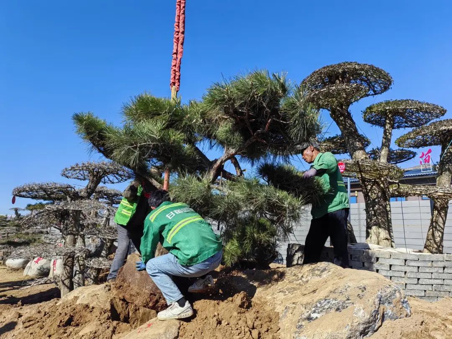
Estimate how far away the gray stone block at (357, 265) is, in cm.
402.3
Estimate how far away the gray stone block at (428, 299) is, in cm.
386.9
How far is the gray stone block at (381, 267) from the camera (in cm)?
395.1
